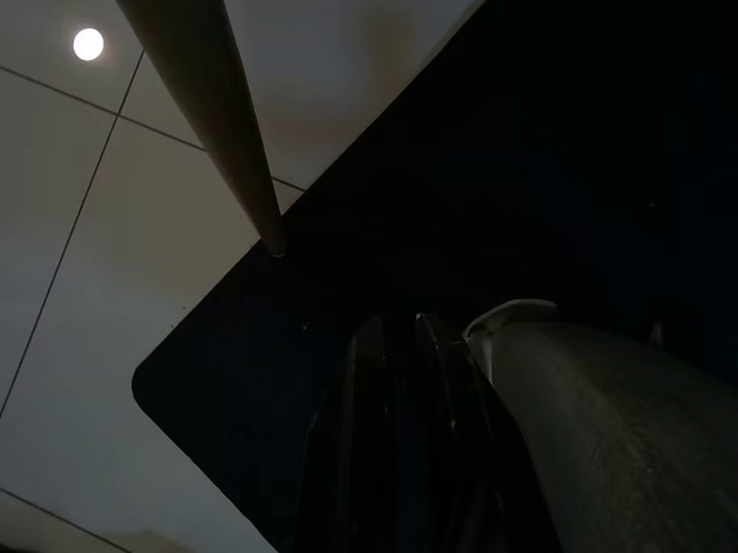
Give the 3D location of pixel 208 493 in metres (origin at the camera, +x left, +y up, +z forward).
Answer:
(0.222, -0.304, 0.636)

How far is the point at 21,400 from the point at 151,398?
21.0cm

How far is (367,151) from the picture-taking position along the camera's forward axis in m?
0.613

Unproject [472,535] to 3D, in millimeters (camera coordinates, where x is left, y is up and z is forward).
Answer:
(-15, -36, 64)

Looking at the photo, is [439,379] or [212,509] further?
[212,509]

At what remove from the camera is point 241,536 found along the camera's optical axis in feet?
2.074

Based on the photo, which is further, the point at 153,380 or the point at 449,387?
the point at 153,380

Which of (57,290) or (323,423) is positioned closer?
(323,423)

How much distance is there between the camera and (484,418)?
0.072 m

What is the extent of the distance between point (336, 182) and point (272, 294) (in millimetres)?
172

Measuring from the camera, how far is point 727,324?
1.902 feet

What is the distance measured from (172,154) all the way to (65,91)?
0.190 m

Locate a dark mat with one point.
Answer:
(600, 173)

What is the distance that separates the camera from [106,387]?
65.4 centimetres

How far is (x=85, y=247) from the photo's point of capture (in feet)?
2.210

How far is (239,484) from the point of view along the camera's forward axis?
0.632 meters

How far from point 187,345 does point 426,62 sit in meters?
0.506

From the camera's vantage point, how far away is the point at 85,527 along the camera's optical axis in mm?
664
